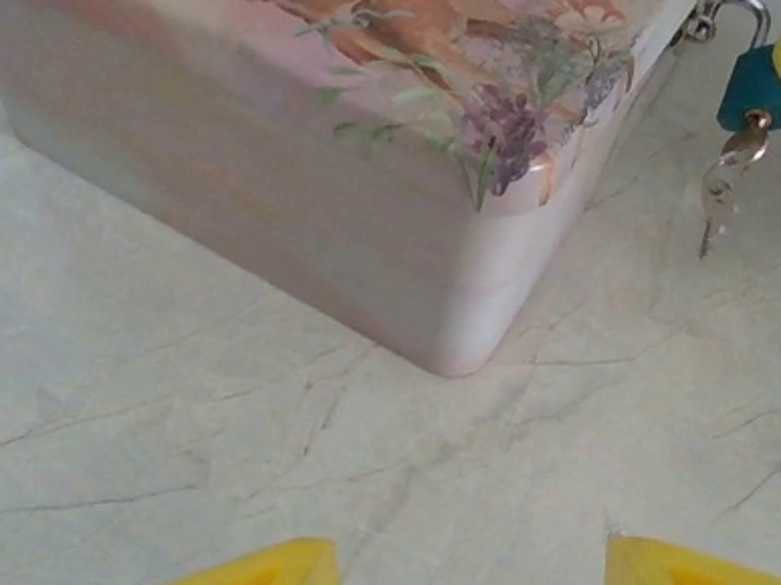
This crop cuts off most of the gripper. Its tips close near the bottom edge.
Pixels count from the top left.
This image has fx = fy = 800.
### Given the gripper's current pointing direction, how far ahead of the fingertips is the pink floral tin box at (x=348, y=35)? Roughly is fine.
0.11 meters in the pointing direction.

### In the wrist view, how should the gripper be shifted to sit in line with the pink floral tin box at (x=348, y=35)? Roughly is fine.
Shift it 0.03 meters to the left and 0.05 meters up.

